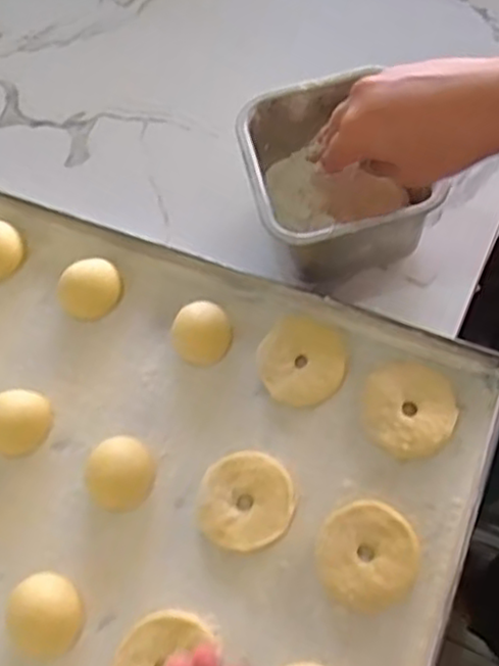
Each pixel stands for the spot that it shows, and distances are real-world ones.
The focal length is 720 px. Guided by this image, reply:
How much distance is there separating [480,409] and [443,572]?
10.2 centimetres

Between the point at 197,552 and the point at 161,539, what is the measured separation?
24mm

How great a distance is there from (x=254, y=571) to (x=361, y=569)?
0.06 m

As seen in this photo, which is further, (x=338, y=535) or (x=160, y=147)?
(x=160, y=147)

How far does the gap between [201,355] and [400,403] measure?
0.14 m

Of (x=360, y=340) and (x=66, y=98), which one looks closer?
(x=360, y=340)

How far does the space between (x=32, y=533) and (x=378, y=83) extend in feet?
1.14

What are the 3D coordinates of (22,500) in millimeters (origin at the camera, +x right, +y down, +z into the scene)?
(-144, 105, 484)

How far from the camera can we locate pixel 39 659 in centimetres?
44.6

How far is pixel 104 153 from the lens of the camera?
0.58 metres

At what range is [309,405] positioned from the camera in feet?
1.56

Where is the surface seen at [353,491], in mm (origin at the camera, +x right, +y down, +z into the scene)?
(65, 97, 454)

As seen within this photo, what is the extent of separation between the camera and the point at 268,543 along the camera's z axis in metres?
0.45

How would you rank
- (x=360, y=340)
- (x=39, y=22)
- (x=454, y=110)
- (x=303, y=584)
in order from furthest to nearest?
(x=39, y=22), (x=360, y=340), (x=303, y=584), (x=454, y=110)

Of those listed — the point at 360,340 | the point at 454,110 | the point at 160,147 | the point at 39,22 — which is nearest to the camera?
the point at 454,110

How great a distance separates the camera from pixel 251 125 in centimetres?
47.7

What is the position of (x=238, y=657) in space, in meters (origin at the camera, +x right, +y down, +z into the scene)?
(-0.005, 0.181, 0.429)

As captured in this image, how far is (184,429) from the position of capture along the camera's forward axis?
48.4cm

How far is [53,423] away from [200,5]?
380 millimetres

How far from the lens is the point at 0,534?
47.8 cm

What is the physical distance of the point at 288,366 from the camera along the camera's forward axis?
486 mm

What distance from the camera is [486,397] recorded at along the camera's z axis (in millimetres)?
464
